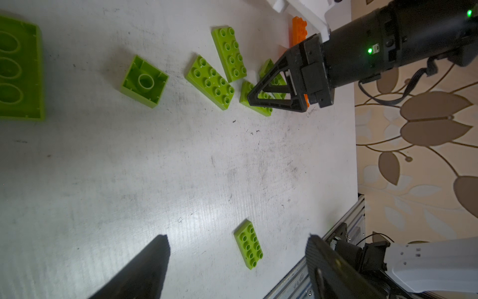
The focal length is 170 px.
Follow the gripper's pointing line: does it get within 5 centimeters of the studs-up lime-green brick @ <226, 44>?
No.
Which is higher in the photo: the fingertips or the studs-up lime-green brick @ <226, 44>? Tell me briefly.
In the photo, the studs-up lime-green brick @ <226, 44> appears higher than the fingertips.
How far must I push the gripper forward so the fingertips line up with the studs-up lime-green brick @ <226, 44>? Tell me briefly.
Around 19.5 centimeters forward.
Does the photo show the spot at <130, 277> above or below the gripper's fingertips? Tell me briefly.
In the photo, the spot at <130, 277> is below the gripper's fingertips.
